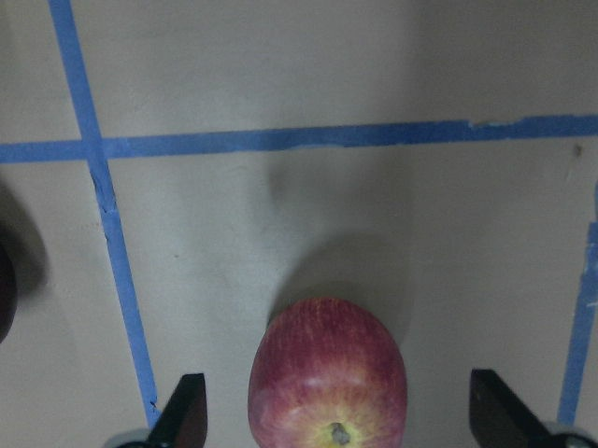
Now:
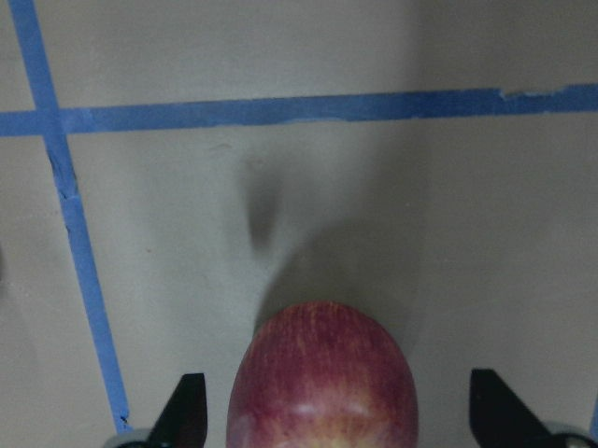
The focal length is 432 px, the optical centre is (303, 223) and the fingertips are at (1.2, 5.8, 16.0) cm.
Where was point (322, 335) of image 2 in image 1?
[326, 324]
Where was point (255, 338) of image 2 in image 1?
[269, 328]
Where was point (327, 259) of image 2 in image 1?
[329, 261]
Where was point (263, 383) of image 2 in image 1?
[278, 362]
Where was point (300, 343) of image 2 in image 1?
[308, 330]
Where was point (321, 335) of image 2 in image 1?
[325, 324]
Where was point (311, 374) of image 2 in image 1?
[318, 354]
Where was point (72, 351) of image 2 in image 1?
[108, 344]
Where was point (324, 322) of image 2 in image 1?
[327, 313]
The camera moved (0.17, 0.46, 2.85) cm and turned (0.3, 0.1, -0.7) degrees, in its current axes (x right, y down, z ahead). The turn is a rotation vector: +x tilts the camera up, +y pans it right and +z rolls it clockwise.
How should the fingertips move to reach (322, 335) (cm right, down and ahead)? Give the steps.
In image 1: (326, 324)
Lens distortion: small
Without the rotation = (326, 324) rotated by (-0.3, -0.1, 0.7) degrees = (324, 327)
Parallax in y = 327 - 335 = -8 px, too small to triangulate
Depth by eye ≈ 15.5 cm
Right of the camera = (x - centre x) × depth / focal length = (322 - 303) × 15.5 / 432 = 0.7 cm
Down from the camera = (y - centre y) × depth / focal length = (335 - 223) × 15.5 / 432 = 4.0 cm
Offset = (right, down, depth) - fingertips = (0.7, 4.0, 15.5) - (1.2, 5.8, 16.0) = (-0.5, -1.8, -0.5) cm
Is that point where the fingertips would close? no
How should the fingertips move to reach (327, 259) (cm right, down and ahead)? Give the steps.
In image 1: (329, 261)
Lens distortion: small
Without the rotation = (329, 261) rotated by (-0.3, -0.1, 0.7) degrees = (328, 264)
Parallax in y = 264 - 259 = 5 px, too small to triangulate
Depth by eye ≈ 16.7 cm
Right of the camera = (x - centre x) × depth / focal length = (327 - 303) × 16.7 / 432 = 0.9 cm
Down from the camera = (y - centre y) × depth / focal length = (259 - 223) × 16.7 / 432 = 1.4 cm
Offset = (right, down, depth) - fingertips = (0.9, 1.4, 16.7) - (1.2, 5.8, 16.0) = (-0.3, -4.4, 0.7) cm
Is that point where the fingertips would close? no
